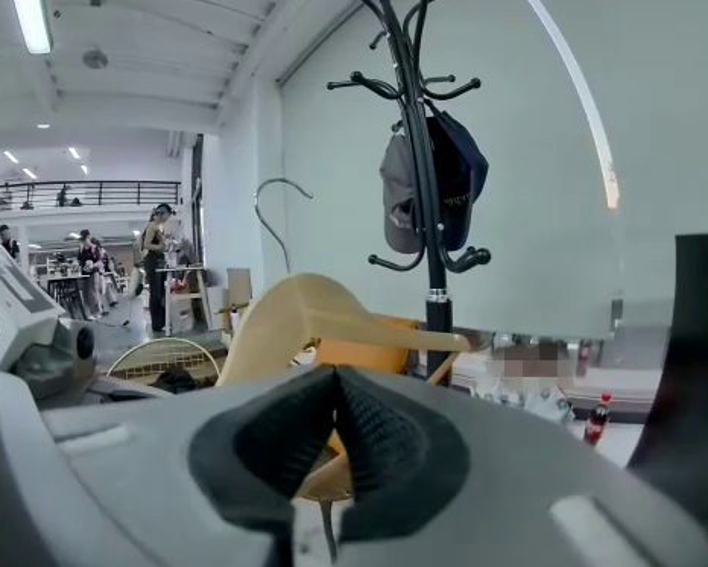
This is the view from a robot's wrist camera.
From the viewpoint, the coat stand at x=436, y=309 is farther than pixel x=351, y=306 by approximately 24cm.
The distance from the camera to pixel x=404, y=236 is 52cm.
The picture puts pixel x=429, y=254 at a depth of 41cm.
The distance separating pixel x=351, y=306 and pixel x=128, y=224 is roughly 757cm.
